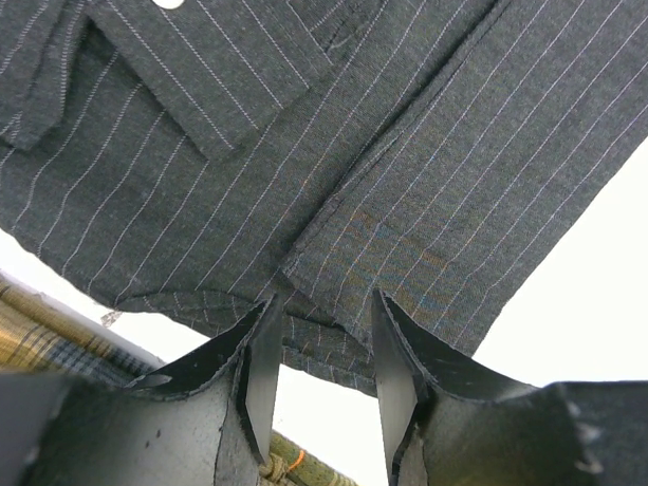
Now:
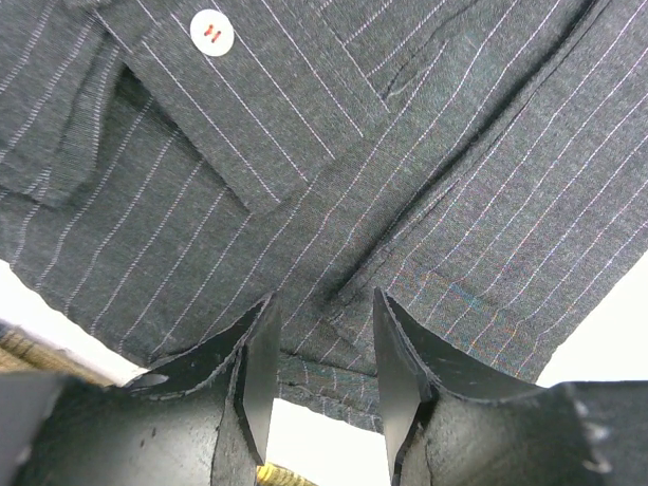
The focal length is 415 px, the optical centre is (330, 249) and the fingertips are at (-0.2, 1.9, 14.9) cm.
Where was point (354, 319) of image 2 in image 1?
[308, 268]
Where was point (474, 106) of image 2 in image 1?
[415, 63]
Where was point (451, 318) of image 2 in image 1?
[403, 271]
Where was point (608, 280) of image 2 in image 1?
[551, 234]
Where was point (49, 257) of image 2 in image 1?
[23, 201]
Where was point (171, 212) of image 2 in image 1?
[136, 161]
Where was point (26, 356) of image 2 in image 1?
[3, 296]
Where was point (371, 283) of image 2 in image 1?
[323, 232]
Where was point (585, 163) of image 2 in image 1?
[524, 120]
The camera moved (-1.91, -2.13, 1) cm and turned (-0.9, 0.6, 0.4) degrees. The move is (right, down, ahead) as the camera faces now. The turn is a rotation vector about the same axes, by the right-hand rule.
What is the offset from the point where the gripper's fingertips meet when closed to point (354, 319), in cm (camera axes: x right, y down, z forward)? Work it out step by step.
Same point in image 1: (308, 268)
Lens distortion: small
With the camera's turn undone = (308, 268) rotated by (0.9, -0.6, -0.4) degrees = (304, 262)
Shift in y = 262 − 319 = -57 px
Pixels from centre = 262 − 249 = 13 px
Depth = (focal length × move down − pixels from centre × move ahead) / shift = (415 × (-2.13) − 13 × 1) / (-57) = (-883.95 − 13) / (-57) = -896.95 / (-57) = 15.7 cm
Right of the camera = (x − centre x) × depth / focal length = (354 − 330) × 15.7 / 415 = 0.9 cm
Down from the camera = (y − centre y) × depth / focal length = (319 − 249) × 15.7 / 415 = 2.6 cm
Offset = (right, down, depth) − fingertips = (0.9, 2.6, 15.7) − (-0.2, 1.9, 14.9) = (1.1, 0.7, 0.8) cm
Between the fingers? maybe
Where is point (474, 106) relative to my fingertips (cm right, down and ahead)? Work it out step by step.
Same point in image 1: (415, 63)
Lens distortion: small
With the camera's turn undone = (415, 63) rotated by (0.9, -0.6, -0.4) degrees = (410, 55)
Shift in x = 410 − 474 = -64 px
Pixels from centre = 410 − 330 = 80 px
Depth = (focal length × move right − pixels from centre × move ahead) / shift = (415 × (-1.91) − 80 × 1) / (-64) = (-792.65 − 80) / (-64) = -872.65 / (-64) = 13.6 cm
Right of the camera = (x − centre x) × depth / focal length = (474 − 330) × 13.6 / 415 = 4.7 cm
Down from the camera = (y − centre y) × depth / focal length = (106 − 249) × 13.6 / 415 = -4.7 cm
Offset = (right, down, depth) − fingertips = (4.7, -4.7, 13.6) − (-0.2, 1.9, 14.9) = (4.9, -6.6, -1.3) cm
Between the fingers? no
